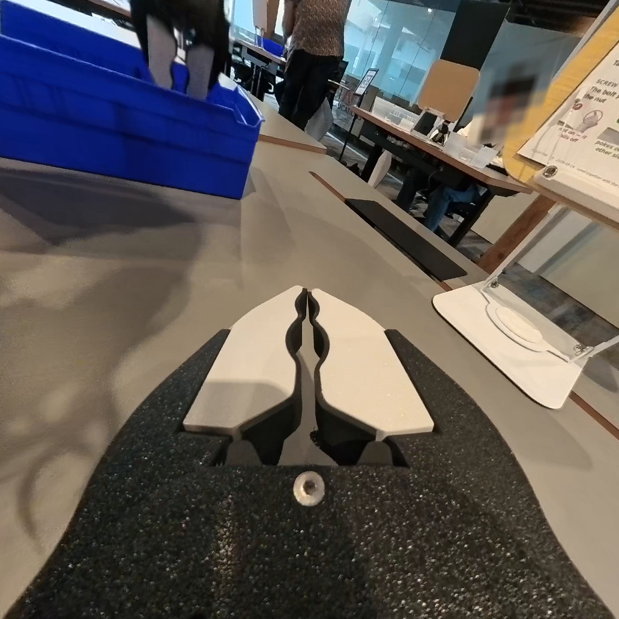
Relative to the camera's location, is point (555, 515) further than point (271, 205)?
No

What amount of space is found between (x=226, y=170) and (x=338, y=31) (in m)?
2.872

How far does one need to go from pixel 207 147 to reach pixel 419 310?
1.042 feet

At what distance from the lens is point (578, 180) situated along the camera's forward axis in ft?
0.862

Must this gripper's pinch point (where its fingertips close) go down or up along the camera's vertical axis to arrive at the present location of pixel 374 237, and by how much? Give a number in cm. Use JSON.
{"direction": "up", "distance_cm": 11.0}

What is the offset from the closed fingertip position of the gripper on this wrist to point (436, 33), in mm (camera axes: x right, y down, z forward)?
(1692, -3678, 3330)

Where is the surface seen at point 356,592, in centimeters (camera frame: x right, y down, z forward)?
(0.7, 4.1, 3.7)

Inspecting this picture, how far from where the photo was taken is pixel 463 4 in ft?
4.431

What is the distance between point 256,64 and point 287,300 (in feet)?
13.781

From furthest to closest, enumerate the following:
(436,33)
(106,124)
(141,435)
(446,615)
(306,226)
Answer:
(436,33) > (306,226) > (106,124) > (141,435) > (446,615)

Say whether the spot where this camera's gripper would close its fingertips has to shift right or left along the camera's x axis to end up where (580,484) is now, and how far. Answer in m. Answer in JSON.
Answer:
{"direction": "right", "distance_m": 0.218}

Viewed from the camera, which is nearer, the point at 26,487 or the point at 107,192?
the point at 26,487

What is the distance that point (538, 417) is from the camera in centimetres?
24.8

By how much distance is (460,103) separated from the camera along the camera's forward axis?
58.07 inches

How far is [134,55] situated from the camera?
0.365 m

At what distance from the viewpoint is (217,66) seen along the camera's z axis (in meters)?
0.302

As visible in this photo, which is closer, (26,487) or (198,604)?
(198,604)

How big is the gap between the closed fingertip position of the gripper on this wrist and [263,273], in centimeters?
13.7

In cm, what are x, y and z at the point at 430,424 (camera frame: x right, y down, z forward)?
(3.0, 2.8, 6.4)

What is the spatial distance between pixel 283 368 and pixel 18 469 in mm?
137

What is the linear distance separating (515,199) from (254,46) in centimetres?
337.7

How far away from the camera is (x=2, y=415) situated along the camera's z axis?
0.125m

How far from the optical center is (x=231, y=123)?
29.0cm

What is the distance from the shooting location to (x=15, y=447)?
0.120 m

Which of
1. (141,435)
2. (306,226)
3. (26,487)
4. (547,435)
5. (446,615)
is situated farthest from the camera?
(306,226)

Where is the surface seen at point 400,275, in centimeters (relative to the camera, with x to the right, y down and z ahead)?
(12.8, -4.8, 36.6)

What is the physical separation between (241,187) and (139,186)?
0.120 m
